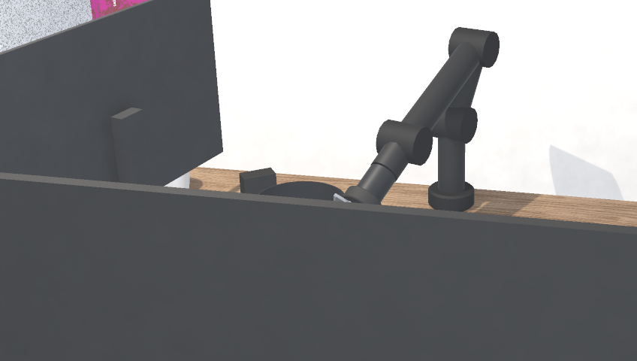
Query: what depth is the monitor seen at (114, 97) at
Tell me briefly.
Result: Depth: 1.80 m.
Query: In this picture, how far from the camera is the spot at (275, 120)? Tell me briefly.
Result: 2.46 m, roughly.
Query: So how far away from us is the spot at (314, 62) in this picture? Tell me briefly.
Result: Somewhere near 2.37 m.
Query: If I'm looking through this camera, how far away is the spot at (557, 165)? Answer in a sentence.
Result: That's 2.30 m.
